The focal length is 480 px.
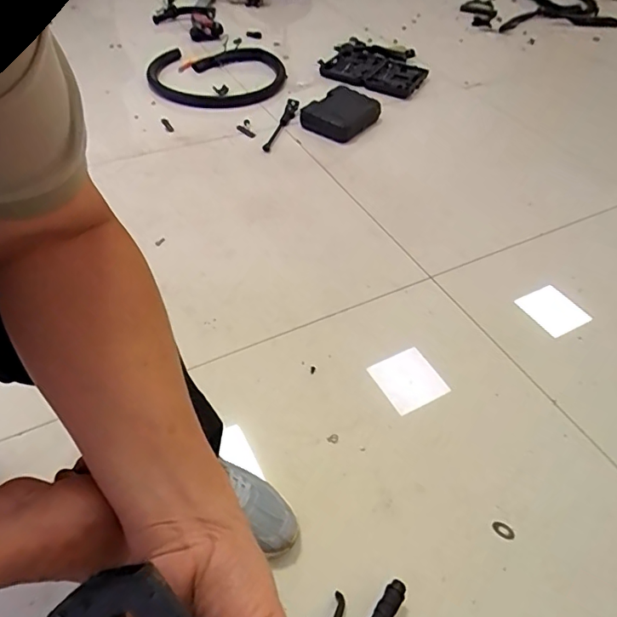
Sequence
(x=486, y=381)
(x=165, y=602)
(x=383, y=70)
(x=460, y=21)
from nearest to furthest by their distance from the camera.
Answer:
(x=165, y=602)
(x=486, y=381)
(x=383, y=70)
(x=460, y=21)

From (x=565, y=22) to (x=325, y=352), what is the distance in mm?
2021

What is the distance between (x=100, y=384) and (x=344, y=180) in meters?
1.194

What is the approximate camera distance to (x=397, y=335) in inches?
40.05

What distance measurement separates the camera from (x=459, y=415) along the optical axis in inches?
36.31

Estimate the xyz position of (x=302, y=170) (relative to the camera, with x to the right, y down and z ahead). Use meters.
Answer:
(-0.017, -0.401, 1.401)

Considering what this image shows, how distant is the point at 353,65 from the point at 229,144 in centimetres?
62.0

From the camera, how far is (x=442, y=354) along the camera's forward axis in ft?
3.289

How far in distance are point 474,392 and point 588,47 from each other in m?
1.842

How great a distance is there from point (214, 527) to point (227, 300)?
31.78 inches

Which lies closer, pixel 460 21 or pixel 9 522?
pixel 9 522

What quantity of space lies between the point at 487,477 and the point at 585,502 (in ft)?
0.537

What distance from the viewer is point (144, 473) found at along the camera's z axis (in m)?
0.287

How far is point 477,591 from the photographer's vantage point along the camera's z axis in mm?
703

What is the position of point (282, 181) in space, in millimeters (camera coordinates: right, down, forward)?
(-74, -358, 1361)

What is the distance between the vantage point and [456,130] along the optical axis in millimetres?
1700

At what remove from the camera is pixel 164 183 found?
132.1cm

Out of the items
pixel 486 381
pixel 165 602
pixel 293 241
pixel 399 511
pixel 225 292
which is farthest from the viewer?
pixel 293 241

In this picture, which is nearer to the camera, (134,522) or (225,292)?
(134,522)

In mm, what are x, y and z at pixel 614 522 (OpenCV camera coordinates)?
(505, 353, 794)

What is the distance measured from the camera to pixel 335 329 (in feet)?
3.332

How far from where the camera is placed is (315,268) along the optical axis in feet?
3.737

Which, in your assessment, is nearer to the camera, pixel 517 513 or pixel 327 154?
pixel 517 513
